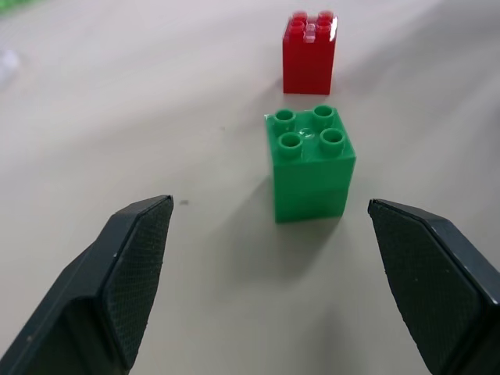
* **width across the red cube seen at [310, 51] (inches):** 1.2
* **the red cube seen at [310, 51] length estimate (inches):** 2.0
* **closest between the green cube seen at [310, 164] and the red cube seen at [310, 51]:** green cube
